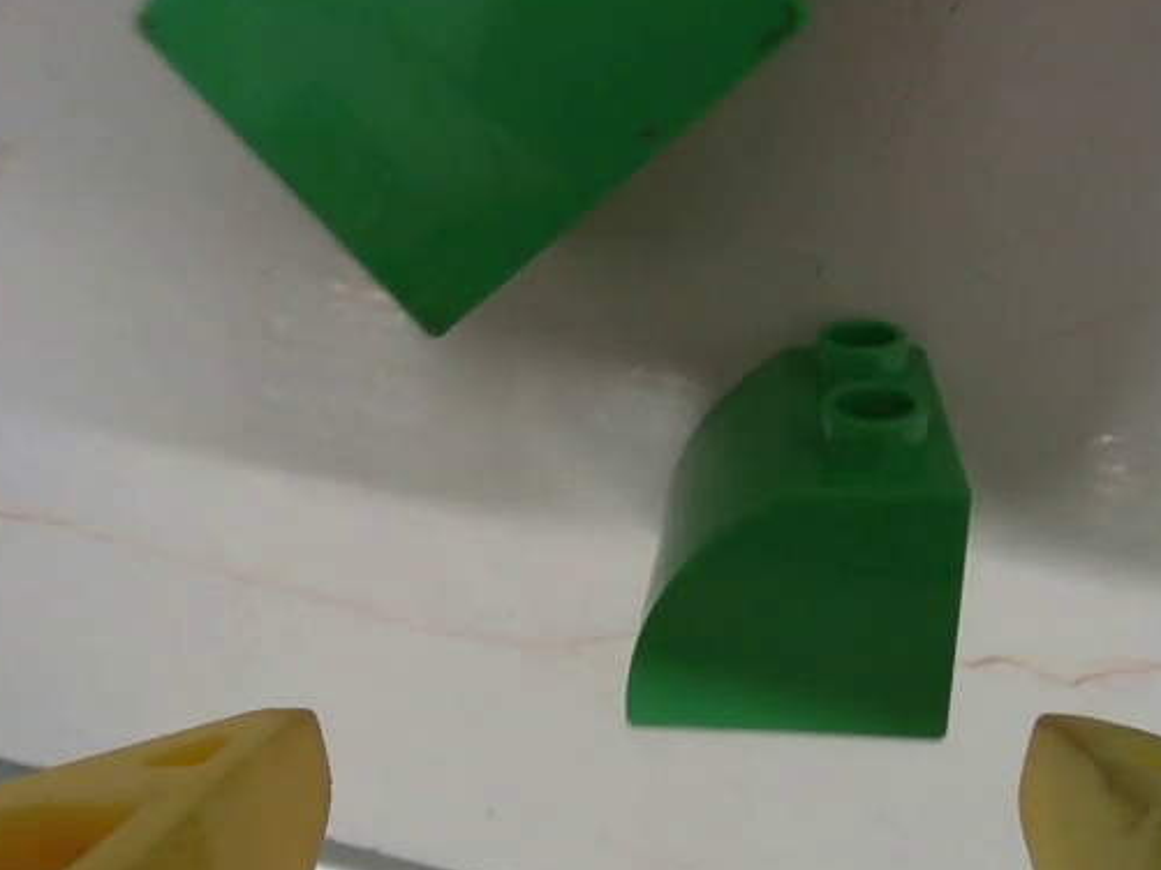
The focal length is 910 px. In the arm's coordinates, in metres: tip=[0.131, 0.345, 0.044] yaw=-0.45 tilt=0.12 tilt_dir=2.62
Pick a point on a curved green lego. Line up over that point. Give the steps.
Curved green lego: pixel (819, 572)
Going straight down, the gripper lands at: (704, 582)
Gap right in the image: about 0.013 m
Gap up in the image: about 0.026 m
Image right, in the arm's axes = (cos(yaw), sin(yaw)) = (cos(-0.45), sin(-0.45)) = (0.900, -0.435)
Image up, in the arm's axes = (-sin(yaw), cos(yaw)) = (0.435, 0.900)
Move = gap right * image right + gap up * image up = 0.013 * (0.900, -0.435) + 0.026 * (0.435, 0.900) = (0.023, 0.018) m
Goal = tip + move = (0.131, 0.345) + (0.023, 0.018) = (0.154, 0.363) m
Length of the move = sqrt(0.023^2 + 0.018^2) = 0.029 m
Lined up before moving (within 0.02 m)? 0.029 >= 0.02, so no
